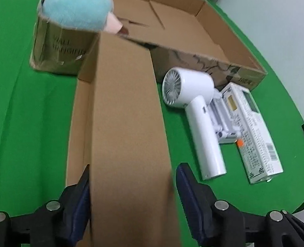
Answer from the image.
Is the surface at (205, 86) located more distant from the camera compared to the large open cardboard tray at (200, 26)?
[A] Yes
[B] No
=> B
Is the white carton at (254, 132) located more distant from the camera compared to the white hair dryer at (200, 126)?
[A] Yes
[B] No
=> A
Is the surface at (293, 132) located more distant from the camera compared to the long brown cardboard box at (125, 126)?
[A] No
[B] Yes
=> B
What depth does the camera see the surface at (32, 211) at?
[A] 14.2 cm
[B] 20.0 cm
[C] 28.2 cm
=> A
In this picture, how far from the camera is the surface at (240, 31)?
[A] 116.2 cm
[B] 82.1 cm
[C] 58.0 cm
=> B
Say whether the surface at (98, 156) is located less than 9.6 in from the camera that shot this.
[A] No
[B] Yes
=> B
